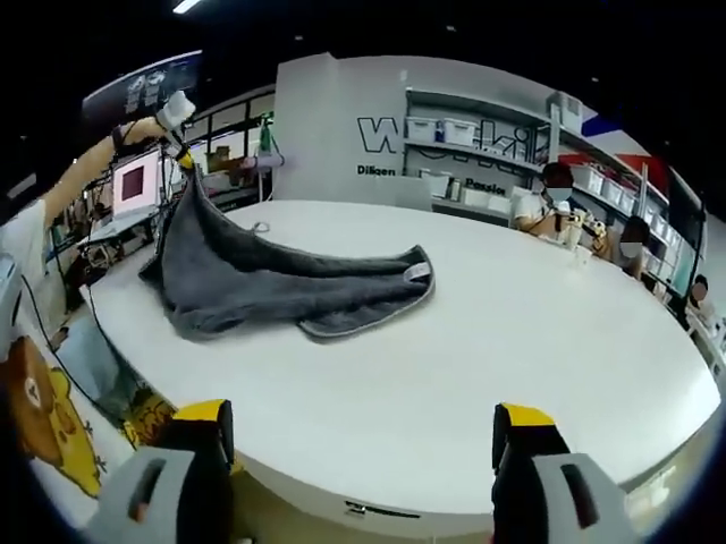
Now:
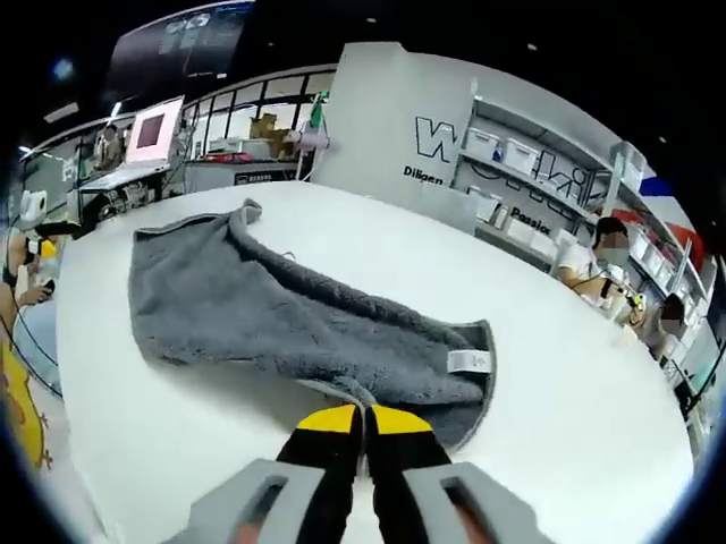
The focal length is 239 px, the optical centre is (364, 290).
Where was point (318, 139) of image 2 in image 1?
[272, 160]
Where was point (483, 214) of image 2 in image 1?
[438, 191]
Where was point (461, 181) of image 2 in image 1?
[411, 167]
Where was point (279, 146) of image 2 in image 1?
[237, 174]
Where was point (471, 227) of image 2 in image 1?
[427, 204]
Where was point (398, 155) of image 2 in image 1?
[349, 158]
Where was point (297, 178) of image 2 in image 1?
[261, 199]
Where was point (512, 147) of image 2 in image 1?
[450, 126]
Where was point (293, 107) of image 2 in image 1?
[241, 134]
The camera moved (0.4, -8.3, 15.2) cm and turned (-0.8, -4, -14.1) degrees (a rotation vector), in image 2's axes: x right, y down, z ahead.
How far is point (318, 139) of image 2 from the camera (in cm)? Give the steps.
Same point in image 1: (272, 160)
Lens distortion: too large to triangulate
Depth by eye ≈ 214.5 cm
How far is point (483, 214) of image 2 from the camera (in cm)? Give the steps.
Same point in image 1: (438, 191)
Lens distortion: too large to triangulate
Depth by eye ≈ 194.7 cm
